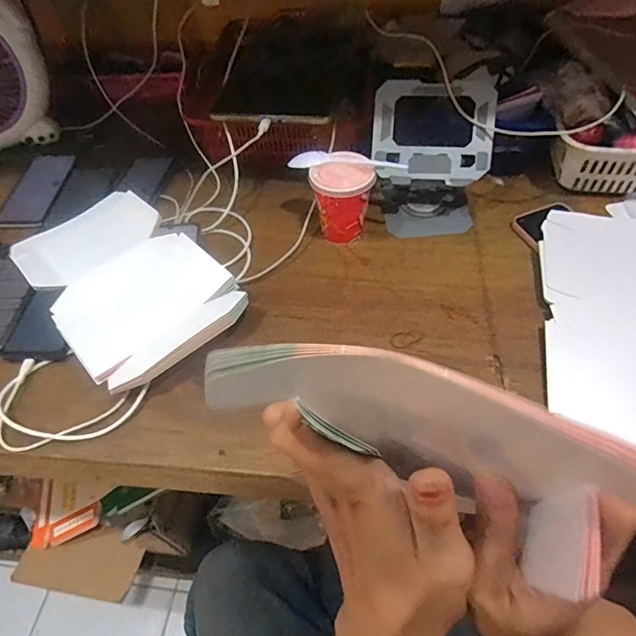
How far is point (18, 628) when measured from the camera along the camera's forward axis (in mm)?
1029

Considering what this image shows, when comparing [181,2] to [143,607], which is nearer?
[181,2]

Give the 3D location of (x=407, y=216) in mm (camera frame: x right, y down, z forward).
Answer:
(119, -135, 617)

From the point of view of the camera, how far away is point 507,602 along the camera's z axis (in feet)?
0.66

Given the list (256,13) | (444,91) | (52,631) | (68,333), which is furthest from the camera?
(52,631)

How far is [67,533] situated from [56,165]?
0.60 metres

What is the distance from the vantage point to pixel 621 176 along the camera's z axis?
0.57 m

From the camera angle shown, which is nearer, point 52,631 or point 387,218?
point 387,218

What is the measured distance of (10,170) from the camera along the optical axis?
27.95 inches

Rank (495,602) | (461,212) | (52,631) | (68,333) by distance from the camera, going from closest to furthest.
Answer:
(495,602)
(68,333)
(461,212)
(52,631)

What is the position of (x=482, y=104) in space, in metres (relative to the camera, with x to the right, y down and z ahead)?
(0.197, -0.256, 0.554)

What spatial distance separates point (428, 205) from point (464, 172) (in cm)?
6.5

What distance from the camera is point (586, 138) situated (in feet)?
1.81

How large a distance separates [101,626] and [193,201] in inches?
36.35

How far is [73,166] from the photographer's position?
2.353 ft

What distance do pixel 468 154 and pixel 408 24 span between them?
245 mm

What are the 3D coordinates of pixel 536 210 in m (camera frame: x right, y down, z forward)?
(0.277, -0.136, 0.586)

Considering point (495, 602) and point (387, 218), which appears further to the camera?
point (387, 218)

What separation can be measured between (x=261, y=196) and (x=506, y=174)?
1.151 feet

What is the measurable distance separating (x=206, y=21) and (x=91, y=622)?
1.19 m

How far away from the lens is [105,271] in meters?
0.55

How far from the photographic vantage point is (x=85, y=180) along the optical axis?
692mm

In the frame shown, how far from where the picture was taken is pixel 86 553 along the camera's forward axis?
76.9 cm
